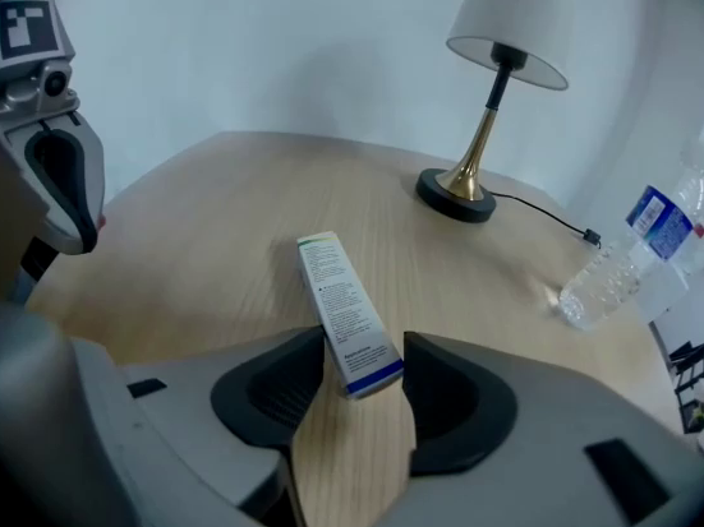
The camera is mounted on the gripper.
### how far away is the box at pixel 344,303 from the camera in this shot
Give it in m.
approx. 0.092m

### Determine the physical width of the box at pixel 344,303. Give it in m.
approx. 0.027m

